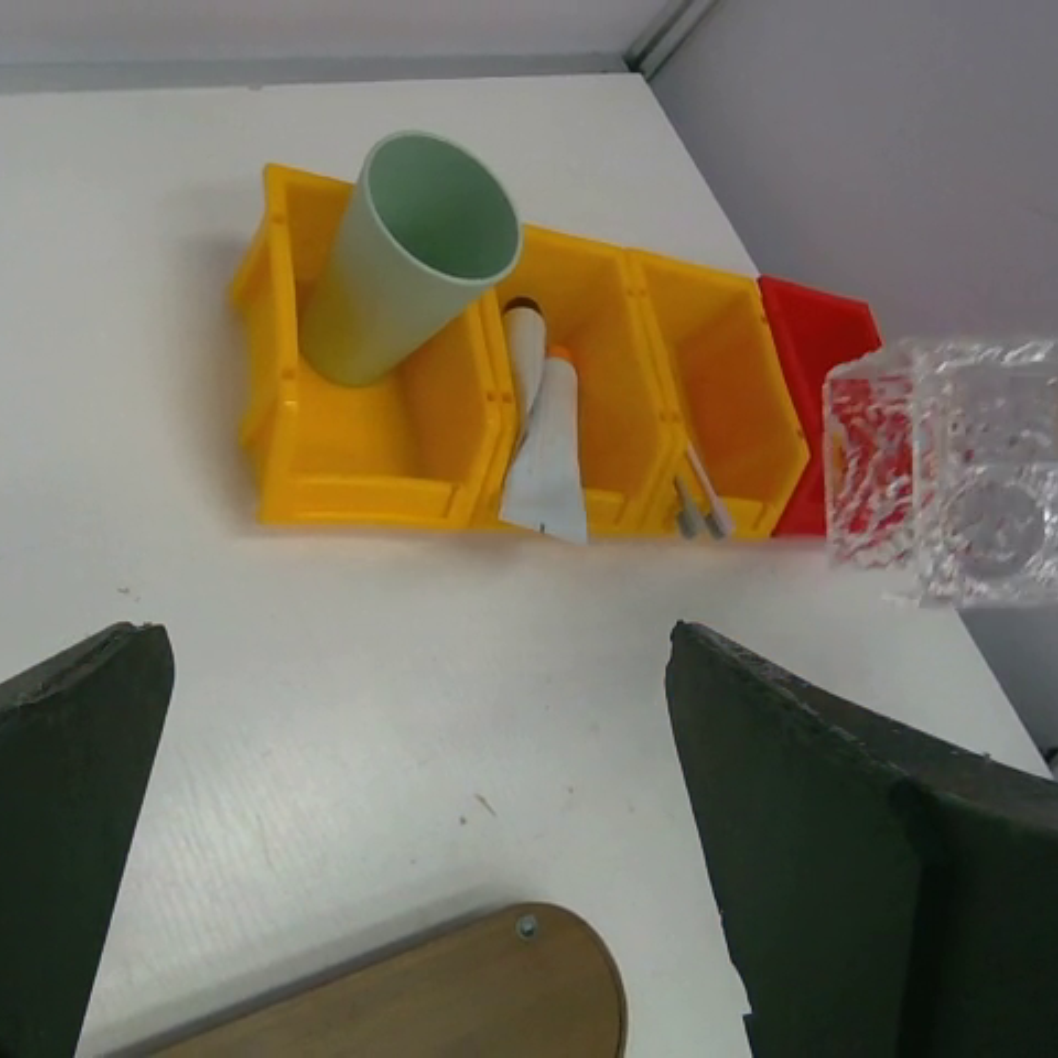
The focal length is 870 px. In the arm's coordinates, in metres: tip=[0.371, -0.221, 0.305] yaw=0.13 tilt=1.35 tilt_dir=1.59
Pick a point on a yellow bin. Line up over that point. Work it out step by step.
Yellow bin: at (397, 450)
Where the gripper would land: (126, 824)
Offset right in the image: about 0.121 m
Offset up in the image: about 0.217 m
Image right, in the arm's axes = (cos(yaw), sin(yaw)) = (cos(0.13), sin(0.13)) = (0.992, 0.130)
Image up, in the arm's axes = (-sin(yaw), cos(yaw)) = (-0.130, 0.992)
Move = offset right * image right + offset up * image up = 0.121 * (0.992, 0.130) + 0.217 * (-0.130, 0.992) = (0.092, 0.231) m
Goal = tip + move = (0.371, -0.221) + (0.092, 0.231) = (0.463, 0.010) m
Distance to move = sqrt(0.092^2 + 0.231^2) = 0.249 m
Lined up already (within 0.02 m)? 0.249 >= 0.02, so no
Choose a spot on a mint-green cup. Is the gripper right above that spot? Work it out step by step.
Mint-green cup: at (433, 232)
Where the gripper would land: (126, 824)
Offset right in the image: about 0.099 m
Offset up in the image: about 0.301 m
Image right, in the arm's axes = (cos(yaw), sin(yaw)) = (cos(0.13), sin(0.13)) = (0.992, 0.130)
Image up, in the arm's axes = (-sin(yaw), cos(yaw)) = (-0.130, 0.992)
Move = offset right * image right + offset up * image up = 0.099 * (0.992, 0.130) + 0.301 * (-0.130, 0.992) = (0.059, 0.311) m
Goal = tip + move = (0.371, -0.221) + (0.059, 0.311) = (0.430, 0.090) m
Distance to move = sqrt(0.059^2 + 0.311^2) = 0.317 m
Lined up (within 0.02 m)? 0.317 >= 0.02, so no
